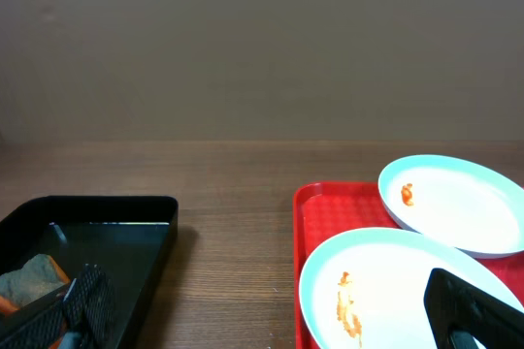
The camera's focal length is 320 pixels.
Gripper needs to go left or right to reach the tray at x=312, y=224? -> right
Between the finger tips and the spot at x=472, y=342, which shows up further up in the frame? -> the finger tips
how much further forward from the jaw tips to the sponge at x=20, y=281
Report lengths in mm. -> approx. 131 mm
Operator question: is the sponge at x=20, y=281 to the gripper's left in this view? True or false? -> true
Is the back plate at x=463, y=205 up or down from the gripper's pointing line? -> down
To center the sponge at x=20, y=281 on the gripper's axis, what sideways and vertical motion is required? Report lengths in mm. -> left 216 mm and down 130 mm
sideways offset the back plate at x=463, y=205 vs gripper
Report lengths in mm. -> right 250 mm
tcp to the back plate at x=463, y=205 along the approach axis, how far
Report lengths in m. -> approx. 0.276 m
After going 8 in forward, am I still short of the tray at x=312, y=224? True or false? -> true
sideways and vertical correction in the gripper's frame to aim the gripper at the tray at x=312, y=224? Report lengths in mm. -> right 53 mm and down 153 mm
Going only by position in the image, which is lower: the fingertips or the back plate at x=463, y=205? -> the fingertips
